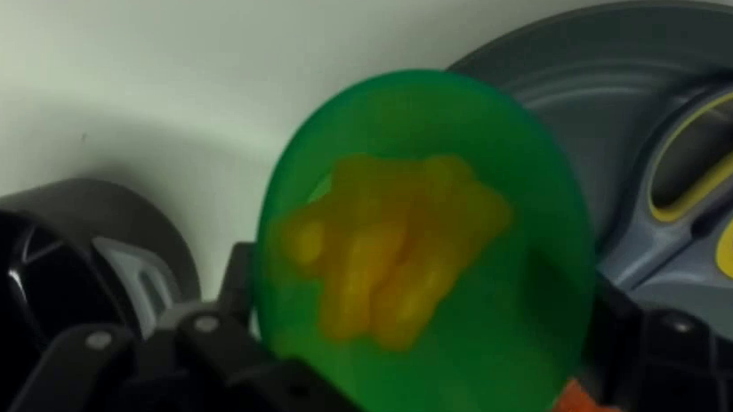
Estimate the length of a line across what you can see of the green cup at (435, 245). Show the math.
True size ≈ 7.5 cm
Edges: (256, 245), (592, 245)
Size in pixels = 592 − 256 = 336 px
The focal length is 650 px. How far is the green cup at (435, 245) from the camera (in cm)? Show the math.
Distance = focal length × true size ÷ size in pixels = 650 × 7.5 ÷ 336 = 14.5 cm
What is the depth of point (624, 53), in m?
0.264
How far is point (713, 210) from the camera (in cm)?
26.7
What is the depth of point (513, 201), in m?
0.149
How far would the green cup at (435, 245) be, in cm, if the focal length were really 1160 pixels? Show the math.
Distance = focal length × true size ÷ size in pixels = 1160 × 7.5 ÷ 336 = 25.9 cm
